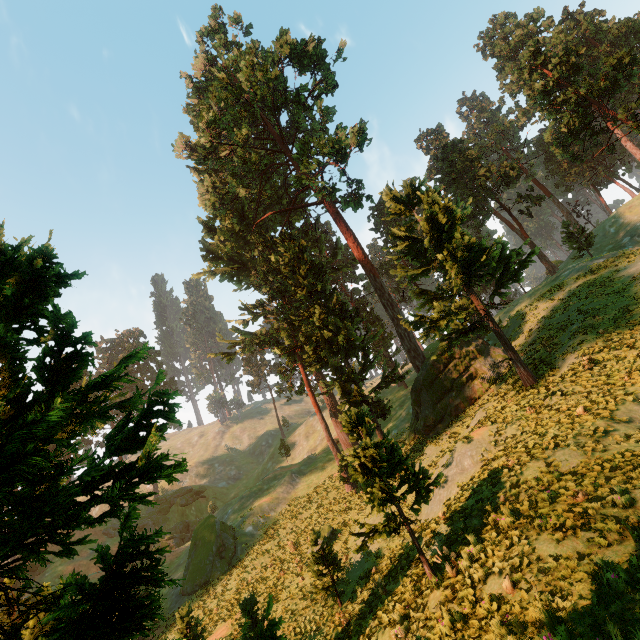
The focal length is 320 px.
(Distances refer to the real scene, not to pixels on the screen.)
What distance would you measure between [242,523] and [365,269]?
94.5 ft

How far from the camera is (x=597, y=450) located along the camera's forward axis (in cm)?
1076

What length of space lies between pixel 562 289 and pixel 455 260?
17.1 meters

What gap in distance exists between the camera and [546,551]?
26.2 feet

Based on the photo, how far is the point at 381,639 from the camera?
1055 cm

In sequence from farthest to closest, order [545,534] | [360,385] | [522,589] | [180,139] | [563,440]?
1. [180,139]
2. [360,385]
3. [563,440]
4. [545,534]
5. [522,589]

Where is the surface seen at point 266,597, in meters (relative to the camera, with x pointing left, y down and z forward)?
(3.35, 17.40, 20.06)

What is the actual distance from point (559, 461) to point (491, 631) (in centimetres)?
672

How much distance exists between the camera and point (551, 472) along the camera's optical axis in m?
10.7

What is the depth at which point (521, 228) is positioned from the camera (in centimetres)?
4150

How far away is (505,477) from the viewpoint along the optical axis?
40.5 feet

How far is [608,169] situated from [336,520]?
75.8 metres

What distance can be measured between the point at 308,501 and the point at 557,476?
2634cm

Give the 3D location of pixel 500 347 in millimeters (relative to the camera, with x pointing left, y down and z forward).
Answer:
(-17812, 2714, 31578)

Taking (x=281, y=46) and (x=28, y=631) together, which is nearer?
(x=28, y=631)

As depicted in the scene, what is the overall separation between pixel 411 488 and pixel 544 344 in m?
16.4

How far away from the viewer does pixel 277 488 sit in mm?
37688

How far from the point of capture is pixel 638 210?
40.0 m

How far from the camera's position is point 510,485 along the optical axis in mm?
11734

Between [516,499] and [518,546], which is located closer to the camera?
[518,546]

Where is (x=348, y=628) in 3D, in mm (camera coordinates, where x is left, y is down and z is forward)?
(-1264, 13685, 14195)

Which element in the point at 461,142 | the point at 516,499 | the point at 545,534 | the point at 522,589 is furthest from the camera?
the point at 461,142

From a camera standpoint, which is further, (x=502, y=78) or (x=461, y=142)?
(x=502, y=78)
